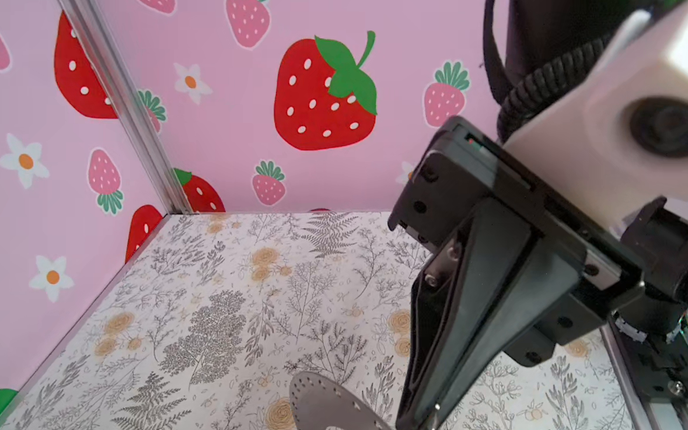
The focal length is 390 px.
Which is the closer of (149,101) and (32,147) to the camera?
(32,147)

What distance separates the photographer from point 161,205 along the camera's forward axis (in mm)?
839

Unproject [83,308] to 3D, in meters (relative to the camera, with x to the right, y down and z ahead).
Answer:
(-0.401, 0.141, 0.640)

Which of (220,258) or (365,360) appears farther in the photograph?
(220,258)

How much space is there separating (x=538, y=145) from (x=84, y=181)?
0.712 meters

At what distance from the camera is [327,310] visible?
536 mm

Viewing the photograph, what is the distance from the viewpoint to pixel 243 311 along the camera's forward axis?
560 mm

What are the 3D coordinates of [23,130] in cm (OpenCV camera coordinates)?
(-42.4, -9.8, 60.1)

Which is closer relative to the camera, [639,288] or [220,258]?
[639,288]

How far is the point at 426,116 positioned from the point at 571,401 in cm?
46.1

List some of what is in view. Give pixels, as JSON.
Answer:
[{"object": "keyring", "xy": [327, 422]}]

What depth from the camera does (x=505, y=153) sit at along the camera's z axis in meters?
0.160

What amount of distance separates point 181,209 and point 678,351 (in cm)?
86.5

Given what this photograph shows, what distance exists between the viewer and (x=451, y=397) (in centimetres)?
11.6

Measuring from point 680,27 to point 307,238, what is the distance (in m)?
0.616

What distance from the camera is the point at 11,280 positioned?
1.807 feet

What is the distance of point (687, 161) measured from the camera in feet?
0.305

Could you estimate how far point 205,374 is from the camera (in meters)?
0.482
